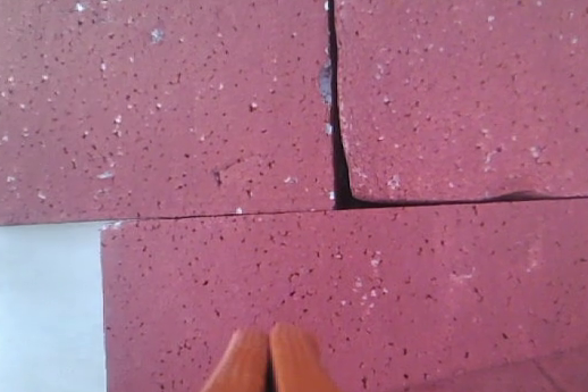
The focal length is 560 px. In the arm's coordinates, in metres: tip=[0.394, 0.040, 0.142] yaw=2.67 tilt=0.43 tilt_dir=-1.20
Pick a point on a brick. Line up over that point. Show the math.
Brick: at (488, 86)
Spot straight below the gripper: (357, 278)
Error right in the image ≈ 0.046 m
Error up in the image ≈ 0.076 m
Image right, in the arm's axes = (cos(yaw), sin(yaw)) = (cos(2.67), sin(2.67)) = (-0.891, 0.454)
Image up, in the arm's axes = (-sin(yaw), cos(yaw)) = (-0.454, -0.891)
Move = error right × image right + error up × image up = 0.046 × (-0.891, 0.454) + 0.076 × (-0.454, -0.891) = (-0.075, -0.047) m
Target = tip + move = (0.394, 0.040) + (-0.075, -0.047) = (0.319, -0.007) m
Length of the move = √((-0.075)² + (-0.047)²) = 0.089 m
Lined up before moving (within 0.02 m)? 0.089 ≥ 0.02, so no
